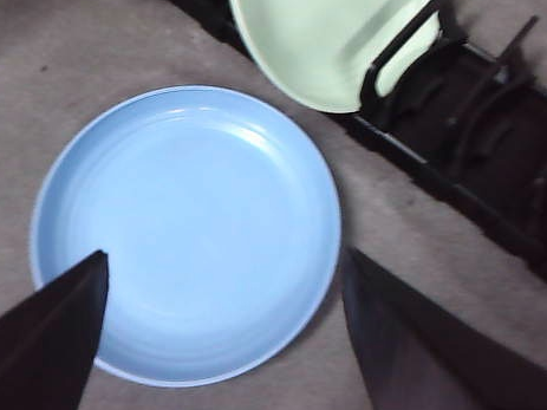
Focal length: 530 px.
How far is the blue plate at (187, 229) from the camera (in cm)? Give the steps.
True size ~ 19.6 cm
Edge pixels: (100, 116), (278, 351)
Apparent size = sqrt((278 - 100)**2 + (351 - 116)**2) = 295 px
Distance = focal length * true size / apparent size = 530 * 19.6 / 295 = 35.2 cm
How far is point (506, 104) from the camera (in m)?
0.382
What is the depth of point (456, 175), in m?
0.354
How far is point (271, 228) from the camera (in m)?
0.360
